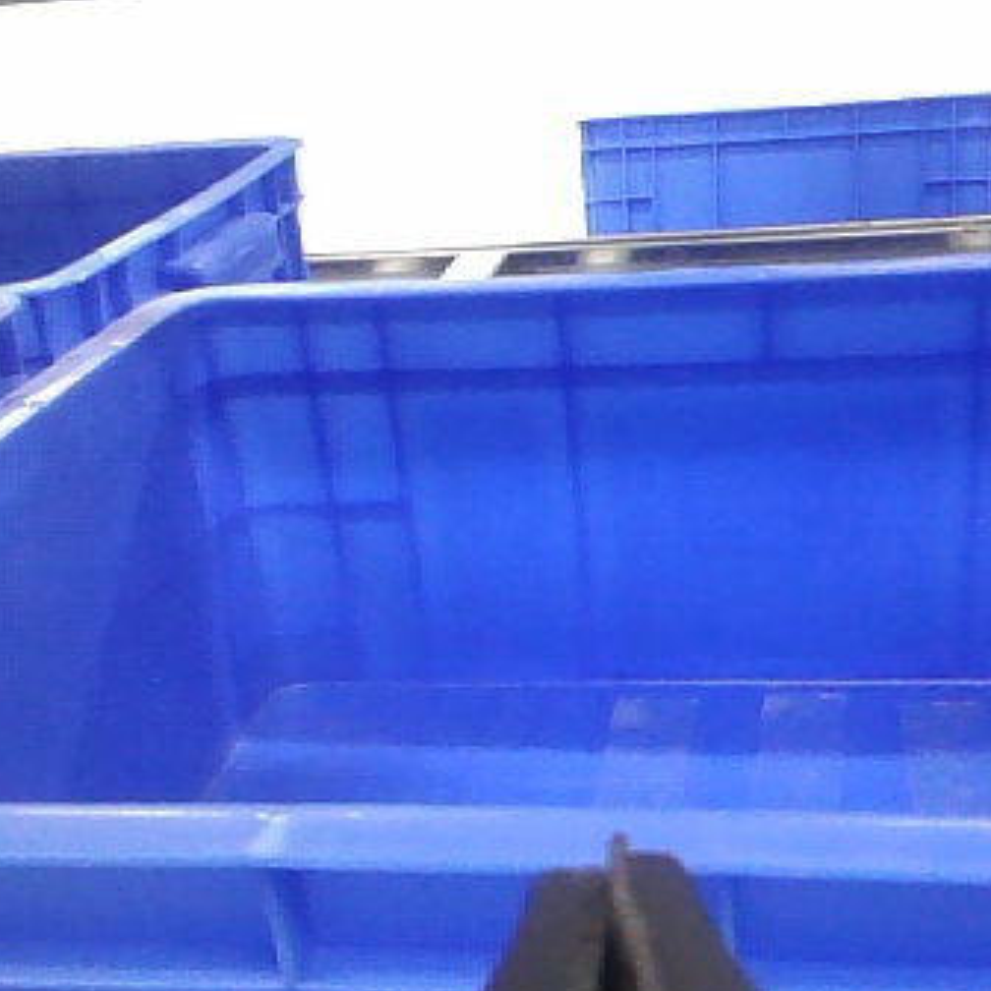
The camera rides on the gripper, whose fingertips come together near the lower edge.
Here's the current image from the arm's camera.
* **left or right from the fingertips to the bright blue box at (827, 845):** right
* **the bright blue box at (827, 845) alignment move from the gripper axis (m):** right: 0.03; down: 0.04
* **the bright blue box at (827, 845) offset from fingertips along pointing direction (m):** 0.08
